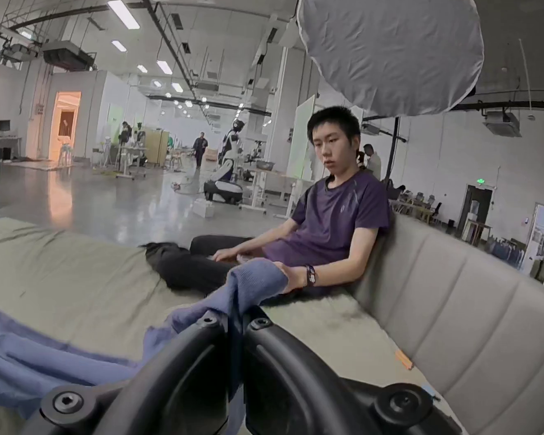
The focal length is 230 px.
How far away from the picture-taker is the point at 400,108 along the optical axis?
94.5 centimetres

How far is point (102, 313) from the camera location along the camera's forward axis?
0.447m

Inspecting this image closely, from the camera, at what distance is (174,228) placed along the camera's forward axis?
8.200 feet

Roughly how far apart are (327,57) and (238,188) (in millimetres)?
3282

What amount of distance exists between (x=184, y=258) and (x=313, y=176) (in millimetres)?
3423

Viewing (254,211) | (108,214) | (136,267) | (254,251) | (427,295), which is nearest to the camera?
(427,295)

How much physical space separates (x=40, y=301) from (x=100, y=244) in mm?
412

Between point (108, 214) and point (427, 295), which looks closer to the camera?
point (427, 295)

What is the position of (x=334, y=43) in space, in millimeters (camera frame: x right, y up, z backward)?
(319, 794, -872)

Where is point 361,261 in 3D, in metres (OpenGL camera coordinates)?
(0.305, -0.149, -0.754)

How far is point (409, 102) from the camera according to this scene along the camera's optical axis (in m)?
0.894

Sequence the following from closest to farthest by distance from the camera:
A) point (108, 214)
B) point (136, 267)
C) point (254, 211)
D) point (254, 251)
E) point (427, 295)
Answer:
1. point (427, 295)
2. point (136, 267)
3. point (254, 251)
4. point (108, 214)
5. point (254, 211)

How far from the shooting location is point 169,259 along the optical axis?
26.34 inches

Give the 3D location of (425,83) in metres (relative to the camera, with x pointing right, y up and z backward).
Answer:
(0.698, 0.566, -0.781)

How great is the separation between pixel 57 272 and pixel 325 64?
4.592 ft

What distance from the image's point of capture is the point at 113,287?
55.8 centimetres

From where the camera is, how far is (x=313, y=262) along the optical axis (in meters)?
0.800

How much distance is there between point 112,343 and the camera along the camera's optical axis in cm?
37.8

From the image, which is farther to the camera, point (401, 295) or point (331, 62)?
point (331, 62)

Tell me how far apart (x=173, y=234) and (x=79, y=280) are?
1894mm

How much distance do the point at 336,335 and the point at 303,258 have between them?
0.948 feet

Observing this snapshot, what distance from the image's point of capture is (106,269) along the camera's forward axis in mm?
621

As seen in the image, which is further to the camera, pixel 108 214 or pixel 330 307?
pixel 108 214
